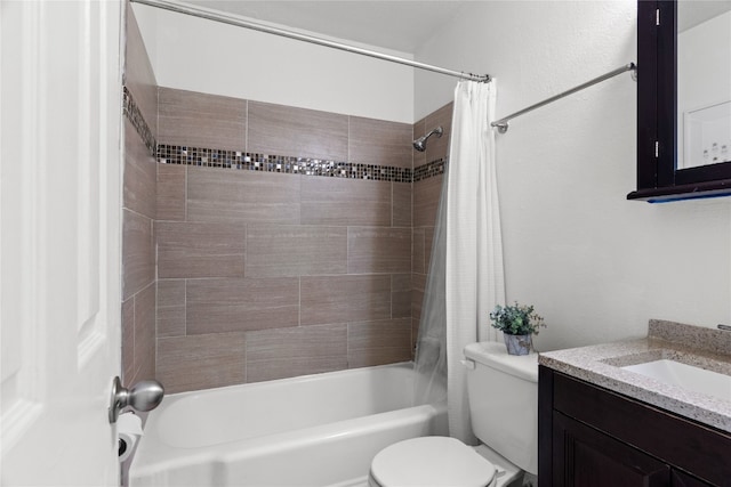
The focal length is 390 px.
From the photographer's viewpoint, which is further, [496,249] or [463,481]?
[496,249]

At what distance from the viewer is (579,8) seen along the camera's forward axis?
1.54 m

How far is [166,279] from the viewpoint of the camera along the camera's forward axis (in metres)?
2.10

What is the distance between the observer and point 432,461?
1.38 meters

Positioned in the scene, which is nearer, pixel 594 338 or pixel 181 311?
pixel 594 338

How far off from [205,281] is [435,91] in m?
1.78

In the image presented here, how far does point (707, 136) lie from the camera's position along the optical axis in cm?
111

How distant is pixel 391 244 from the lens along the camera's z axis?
263 centimetres

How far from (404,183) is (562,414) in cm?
184

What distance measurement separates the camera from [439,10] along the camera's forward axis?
223 cm

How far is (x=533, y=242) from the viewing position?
1.74 meters

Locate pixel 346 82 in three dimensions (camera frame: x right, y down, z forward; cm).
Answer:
(-12, -103, 251)

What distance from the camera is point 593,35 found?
1484mm

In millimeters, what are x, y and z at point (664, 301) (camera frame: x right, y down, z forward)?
(969, 189, 1274)

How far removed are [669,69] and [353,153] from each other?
167 cm

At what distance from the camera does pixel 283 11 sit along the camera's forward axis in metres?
2.25

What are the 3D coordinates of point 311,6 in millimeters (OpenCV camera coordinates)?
(-302, -1323, 2188)

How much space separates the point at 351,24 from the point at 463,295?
174 cm

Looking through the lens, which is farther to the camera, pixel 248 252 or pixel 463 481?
pixel 248 252

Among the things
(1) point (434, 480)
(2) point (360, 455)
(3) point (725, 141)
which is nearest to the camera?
(3) point (725, 141)

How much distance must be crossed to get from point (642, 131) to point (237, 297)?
201 cm

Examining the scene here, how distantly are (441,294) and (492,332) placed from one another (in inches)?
11.9

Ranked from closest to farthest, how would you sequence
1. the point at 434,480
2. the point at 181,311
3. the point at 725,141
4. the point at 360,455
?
the point at 725,141, the point at 434,480, the point at 360,455, the point at 181,311
